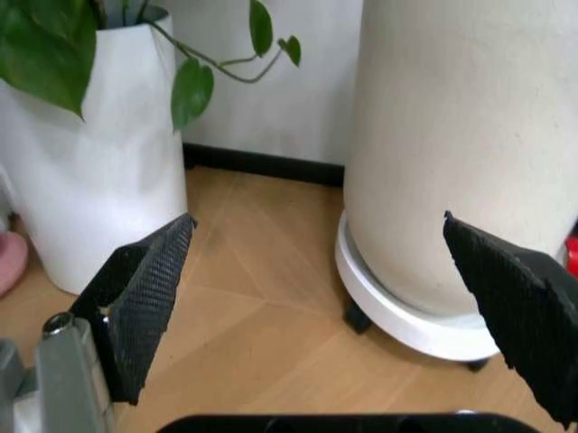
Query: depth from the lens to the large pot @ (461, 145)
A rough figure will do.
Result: 38 cm.
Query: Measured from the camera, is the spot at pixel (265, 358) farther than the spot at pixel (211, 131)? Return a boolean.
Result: False
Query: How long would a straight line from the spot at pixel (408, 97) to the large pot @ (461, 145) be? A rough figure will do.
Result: 9 cm.
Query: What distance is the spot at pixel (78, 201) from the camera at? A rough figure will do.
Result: 55 cm.
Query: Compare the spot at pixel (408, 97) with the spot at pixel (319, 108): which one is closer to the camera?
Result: The spot at pixel (408, 97).
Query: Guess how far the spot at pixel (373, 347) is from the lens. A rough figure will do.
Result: 61 cm.
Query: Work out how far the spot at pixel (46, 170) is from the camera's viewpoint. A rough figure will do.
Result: 51 cm.
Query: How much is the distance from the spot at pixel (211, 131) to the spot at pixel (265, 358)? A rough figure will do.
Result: 67 cm.
